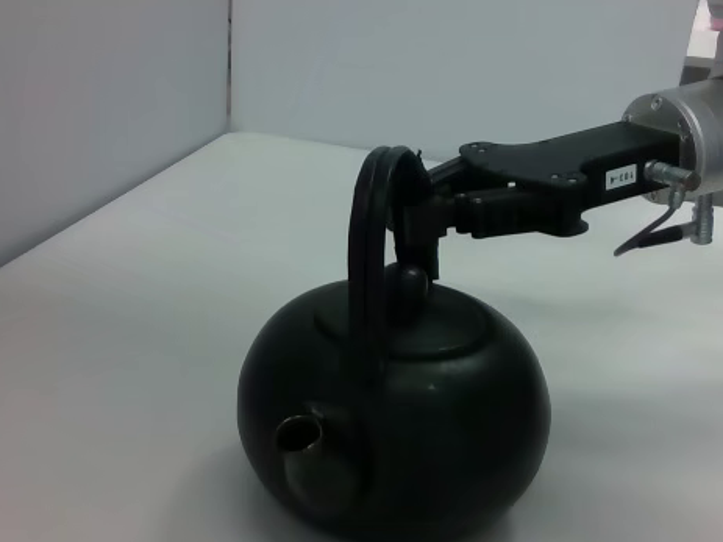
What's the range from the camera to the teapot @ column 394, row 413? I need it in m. About 0.357 m.
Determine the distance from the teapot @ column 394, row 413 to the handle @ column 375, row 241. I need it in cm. About 6.5 cm.
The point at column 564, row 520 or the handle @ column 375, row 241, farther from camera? The point at column 564, row 520.
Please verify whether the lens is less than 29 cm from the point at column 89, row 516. No.
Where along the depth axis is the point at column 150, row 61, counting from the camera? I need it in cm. About 75.6 cm.
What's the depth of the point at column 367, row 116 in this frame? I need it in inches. About 34.8 in.
